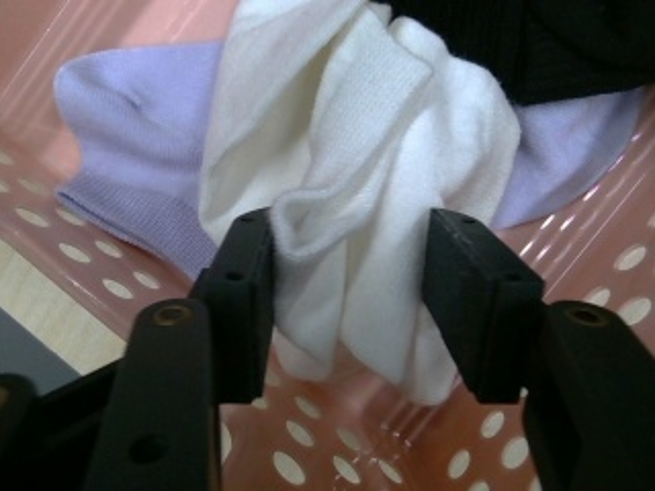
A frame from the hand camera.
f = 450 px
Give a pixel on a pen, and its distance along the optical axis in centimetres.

not found

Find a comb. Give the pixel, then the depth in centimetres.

not found

the depth at the surface at <250, 424> in centimetres?

10.7

Of the two, the surface at <310, 430> and the lilac knit cloth at <129, 154>, which one is farther back?

lilac knit cloth at <129, 154>

Is the black knit cloth at <584, 48> nearer the camera than the surface at <5, 338>, or is it the reverse?

surface at <5, 338>

